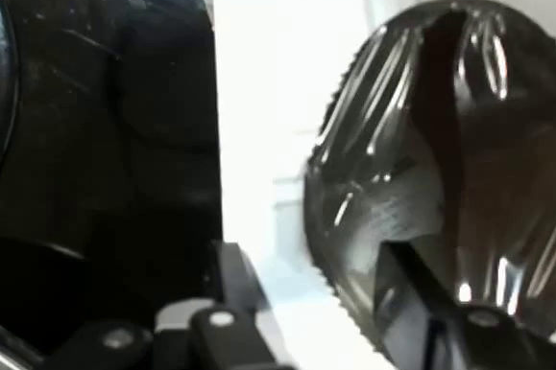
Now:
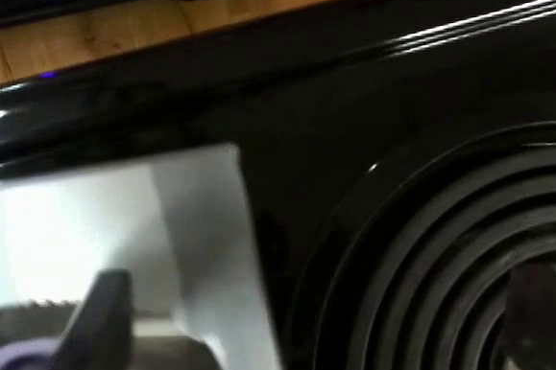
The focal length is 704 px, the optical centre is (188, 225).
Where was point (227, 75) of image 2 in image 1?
out of view
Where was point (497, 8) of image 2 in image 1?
out of view
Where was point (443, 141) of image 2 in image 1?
out of view
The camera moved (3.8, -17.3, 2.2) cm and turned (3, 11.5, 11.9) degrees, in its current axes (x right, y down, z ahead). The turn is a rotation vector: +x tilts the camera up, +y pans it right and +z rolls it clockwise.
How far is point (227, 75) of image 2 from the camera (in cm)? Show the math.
In image 1: out of view, so can't triangulate
Depth ≈ 27.5 cm
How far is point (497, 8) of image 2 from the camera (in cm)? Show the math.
In image 1: out of view, so can't triangulate
Depth ≈ 28.7 cm
